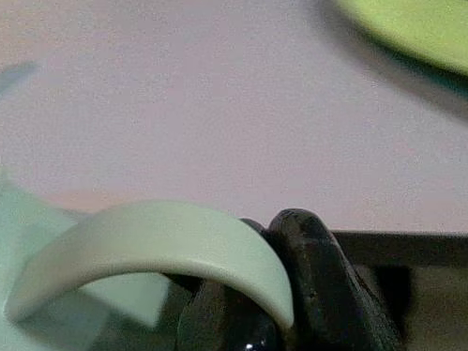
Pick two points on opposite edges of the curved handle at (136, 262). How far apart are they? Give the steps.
Real size ≈ 4.7 cm
Opposite edges: (31, 259), (284, 268)
Apparent size = sqrt((284 - 31)^2 + (268 - 259)^2) = 253 px
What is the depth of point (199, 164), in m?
0.126
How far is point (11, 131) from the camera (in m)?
0.141
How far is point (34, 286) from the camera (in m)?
0.065
